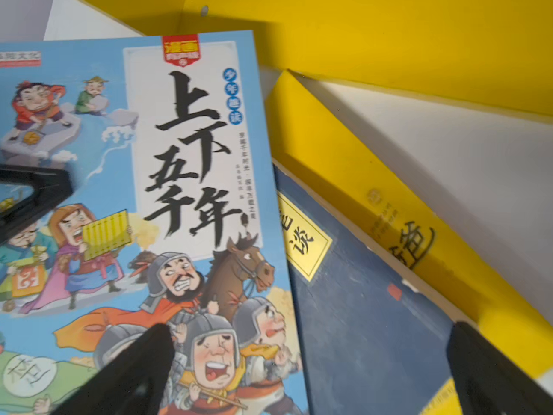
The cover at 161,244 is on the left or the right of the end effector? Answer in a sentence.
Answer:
To bring the tool in line with the cover at 161,244, nudge it left.
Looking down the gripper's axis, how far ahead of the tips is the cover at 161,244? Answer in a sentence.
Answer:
Looking down the gripper's axis, the fingertips are behind the cover at 161,244 by 7.3 cm.
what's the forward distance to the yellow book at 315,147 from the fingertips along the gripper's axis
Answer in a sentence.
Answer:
The forward distance from the fingertips along the tool axis to the yellow book at 315,147 is 11.6 cm.
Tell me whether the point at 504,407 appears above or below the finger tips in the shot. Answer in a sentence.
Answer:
The point at 504,407 appears below the finger tips in the shot.
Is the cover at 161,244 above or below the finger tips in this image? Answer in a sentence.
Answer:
In the image, the cover at 161,244 is above the finger tips.
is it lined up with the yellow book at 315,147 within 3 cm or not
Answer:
yes
